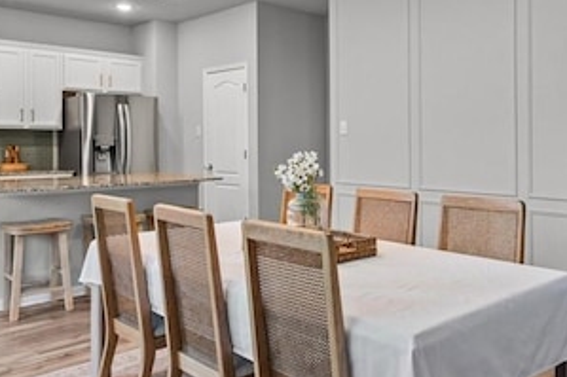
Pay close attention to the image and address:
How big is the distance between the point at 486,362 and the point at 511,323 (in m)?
0.17

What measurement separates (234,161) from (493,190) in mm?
3176

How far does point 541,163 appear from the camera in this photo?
12.3 ft

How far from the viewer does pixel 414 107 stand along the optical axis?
4.50 metres

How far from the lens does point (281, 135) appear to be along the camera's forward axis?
21.0 feet

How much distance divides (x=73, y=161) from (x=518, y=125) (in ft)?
15.6

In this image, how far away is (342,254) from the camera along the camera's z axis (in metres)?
2.36

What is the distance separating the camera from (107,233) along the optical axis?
2.74m

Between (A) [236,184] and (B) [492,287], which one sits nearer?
(B) [492,287]

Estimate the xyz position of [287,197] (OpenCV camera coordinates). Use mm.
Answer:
(29, 44, 3084)

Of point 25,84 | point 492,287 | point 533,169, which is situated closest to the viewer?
point 492,287

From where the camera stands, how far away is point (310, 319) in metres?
1.68

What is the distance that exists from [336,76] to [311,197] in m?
2.81

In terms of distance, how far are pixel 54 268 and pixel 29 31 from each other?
3275 mm

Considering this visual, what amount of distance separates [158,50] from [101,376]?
5.05 m

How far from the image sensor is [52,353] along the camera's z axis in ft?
11.8

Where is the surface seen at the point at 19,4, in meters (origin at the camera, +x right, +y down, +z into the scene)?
(-2.73, -1.94, 6.41)

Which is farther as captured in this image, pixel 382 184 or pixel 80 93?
pixel 80 93

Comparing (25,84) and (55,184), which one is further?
(25,84)

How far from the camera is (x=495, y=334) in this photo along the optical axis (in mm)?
1724

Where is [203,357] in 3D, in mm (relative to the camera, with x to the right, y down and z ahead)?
(-282, 613, 2263)

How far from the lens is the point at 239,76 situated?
6353 millimetres

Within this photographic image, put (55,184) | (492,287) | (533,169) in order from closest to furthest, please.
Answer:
(492,287)
(533,169)
(55,184)
